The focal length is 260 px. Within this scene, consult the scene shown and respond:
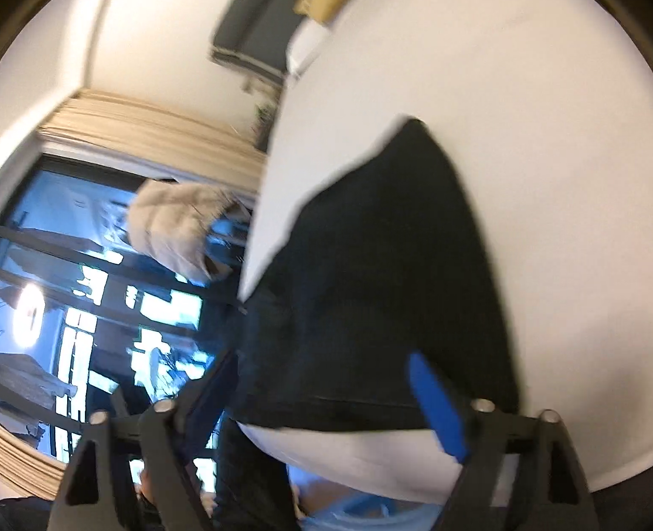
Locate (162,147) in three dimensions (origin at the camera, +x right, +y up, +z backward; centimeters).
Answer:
(-117.7, 87.9, -149.3)

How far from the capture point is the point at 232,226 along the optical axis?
4.827 feet

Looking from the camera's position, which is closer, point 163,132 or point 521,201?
point 521,201

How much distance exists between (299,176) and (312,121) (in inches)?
6.83

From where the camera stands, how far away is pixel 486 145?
0.495 feet

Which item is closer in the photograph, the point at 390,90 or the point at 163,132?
the point at 390,90

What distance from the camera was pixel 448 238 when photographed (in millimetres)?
152

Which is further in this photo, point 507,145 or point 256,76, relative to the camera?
point 256,76

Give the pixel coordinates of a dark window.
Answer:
(45, 263)

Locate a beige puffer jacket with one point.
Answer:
(173, 229)

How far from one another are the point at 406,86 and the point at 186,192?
128.6 centimetres

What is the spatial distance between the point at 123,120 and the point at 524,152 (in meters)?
2.326

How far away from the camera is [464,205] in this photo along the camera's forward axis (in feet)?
0.490

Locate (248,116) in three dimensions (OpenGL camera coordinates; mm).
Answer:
(-670, 1302, -1950)

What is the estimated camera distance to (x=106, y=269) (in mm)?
1096

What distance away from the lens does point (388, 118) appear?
0.891 feet

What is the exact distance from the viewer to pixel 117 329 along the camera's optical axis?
6.138 feet

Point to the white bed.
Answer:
(534, 156)

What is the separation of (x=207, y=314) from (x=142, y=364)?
124.8cm

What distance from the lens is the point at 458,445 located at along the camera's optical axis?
6.0 cm

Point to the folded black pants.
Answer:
(373, 292)
